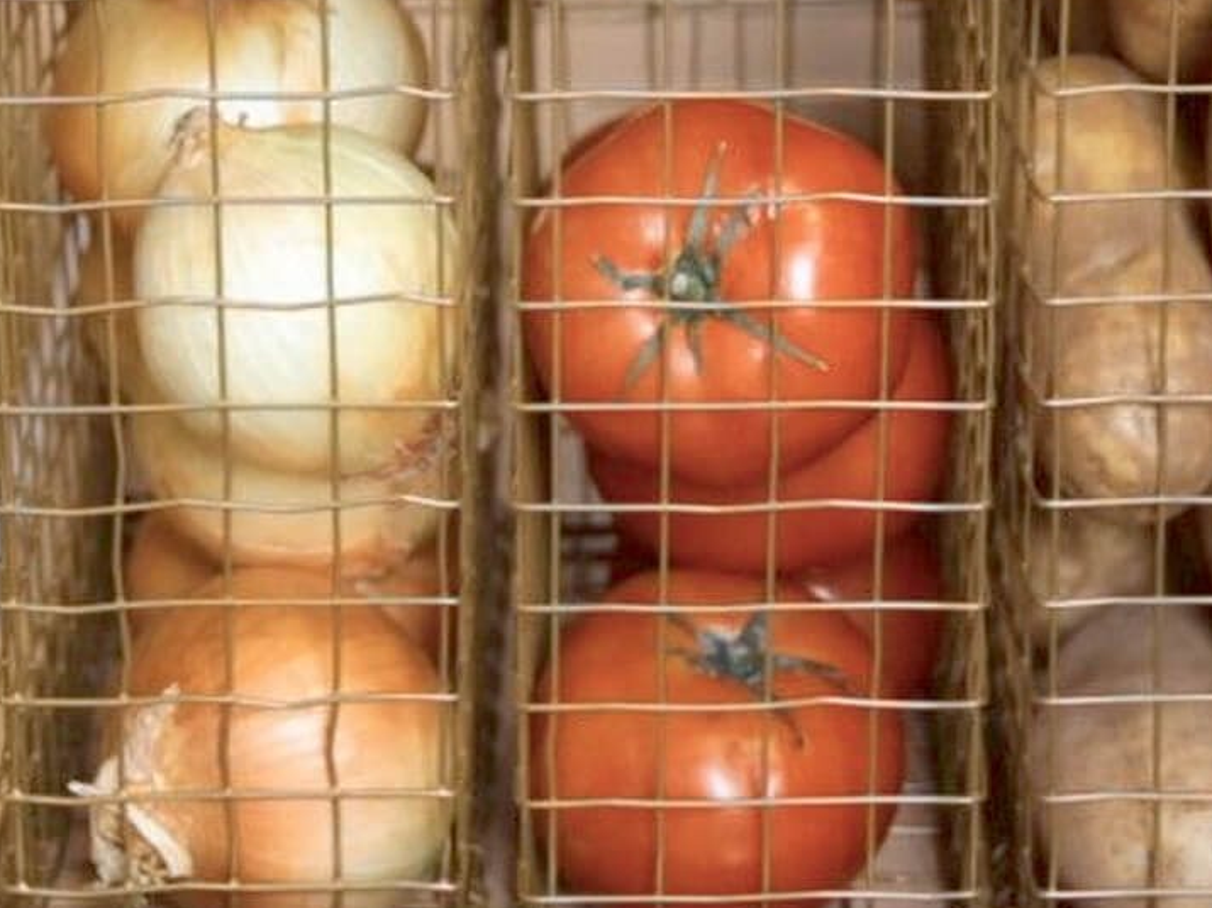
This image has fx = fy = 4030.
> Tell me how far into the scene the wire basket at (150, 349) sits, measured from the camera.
84 cm
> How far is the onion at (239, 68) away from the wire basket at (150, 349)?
6 cm
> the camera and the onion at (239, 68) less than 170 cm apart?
yes
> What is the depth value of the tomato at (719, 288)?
84 cm
